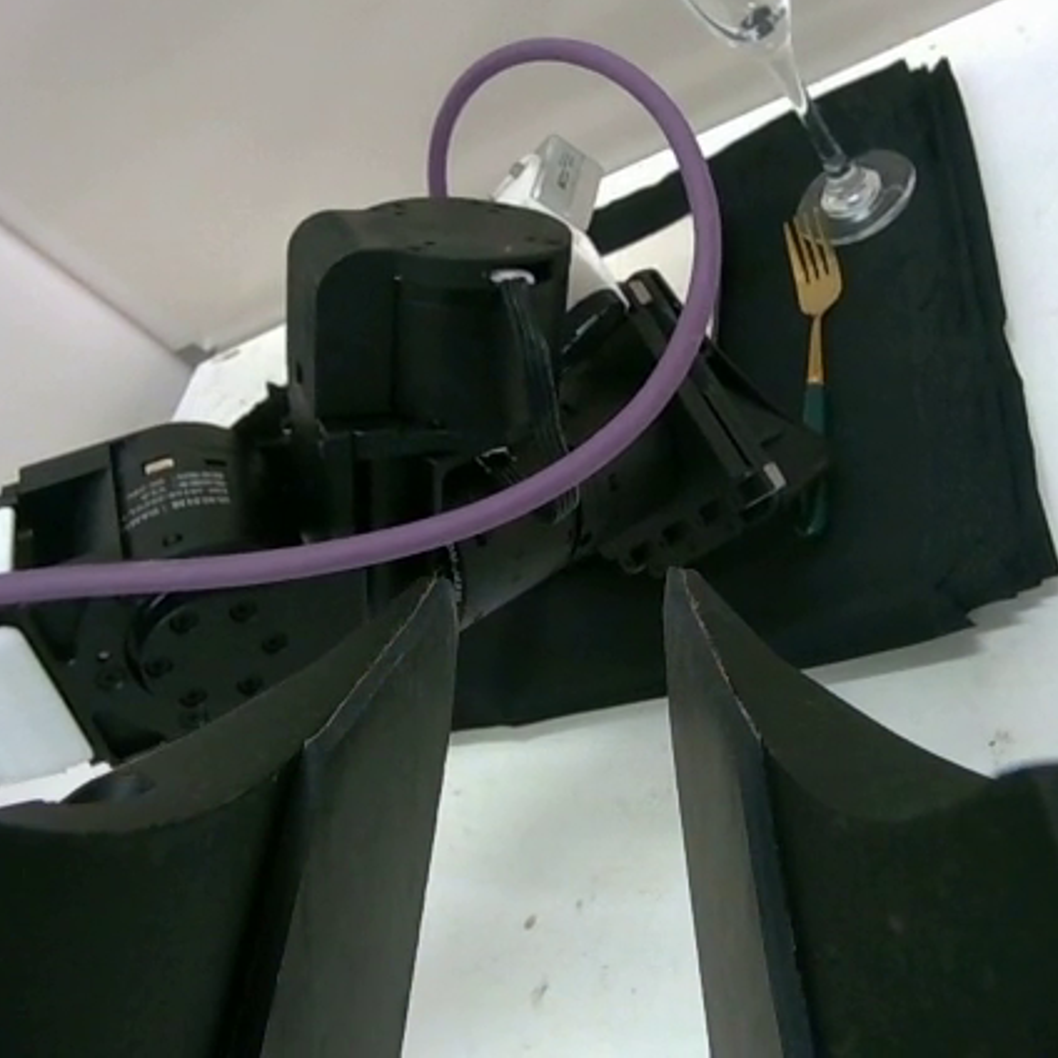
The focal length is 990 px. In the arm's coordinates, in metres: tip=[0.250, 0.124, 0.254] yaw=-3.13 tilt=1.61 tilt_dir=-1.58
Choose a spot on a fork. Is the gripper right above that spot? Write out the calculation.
Fork: pixel (819, 283)
Spot straight below the gripper: (1027, 973)
Offset right in the picture: about -0.003 m
Offset up in the picture: about 0.313 m
Picture right, in the arm's axes = (cos(yaw), sin(yaw)) = (cos(-3.13), sin(-3.13)) = (-1.000, -0.012)
Picture up, in the arm's axes = (-sin(yaw), cos(yaw)) = (0.012, -1.000)
Move = offset right * picture right + offset up * picture up = -0.003 * (-1.000, -0.012) + 0.313 * (0.012, -1.000) = (0.007, -0.313) m
Goal = tip + move = (0.250, 0.124) + (0.007, -0.313) = (0.257, -0.189) m
Distance to move = sqrt(0.007^2 + (-0.313)^2) = 0.313 m
Lined up (within 0.02 m)? 0.313 >= 0.02, so no
